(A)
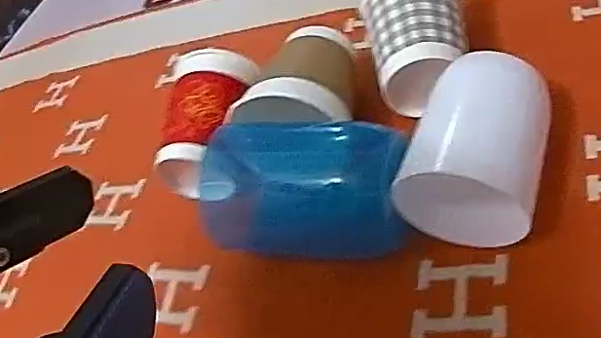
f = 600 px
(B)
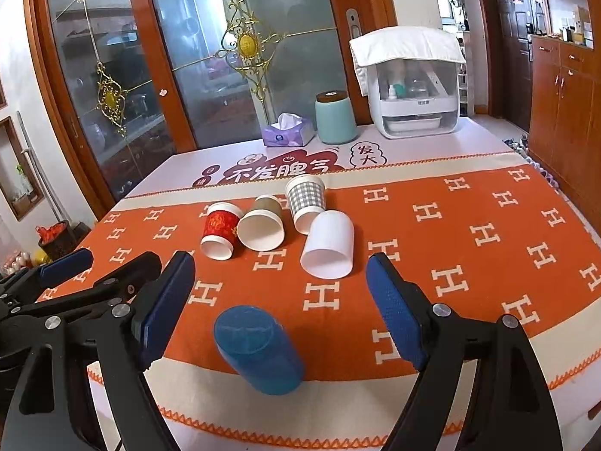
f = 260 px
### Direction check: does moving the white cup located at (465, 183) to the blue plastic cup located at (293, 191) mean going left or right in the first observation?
Left

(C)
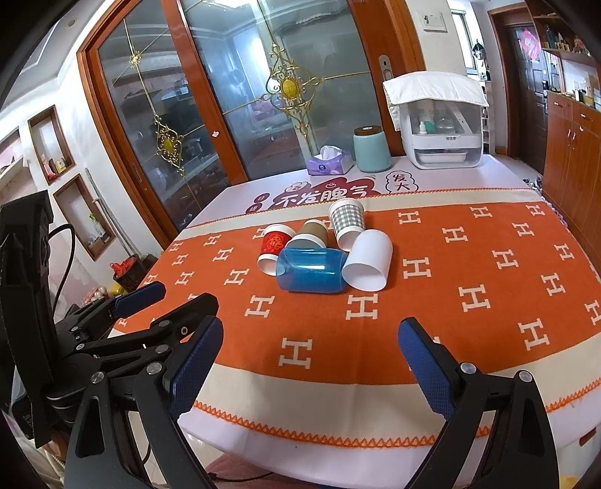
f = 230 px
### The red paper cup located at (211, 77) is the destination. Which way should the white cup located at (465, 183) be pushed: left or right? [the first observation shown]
Left

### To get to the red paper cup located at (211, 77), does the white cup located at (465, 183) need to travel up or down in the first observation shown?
Up

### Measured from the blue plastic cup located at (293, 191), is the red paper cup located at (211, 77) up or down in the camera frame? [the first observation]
Up

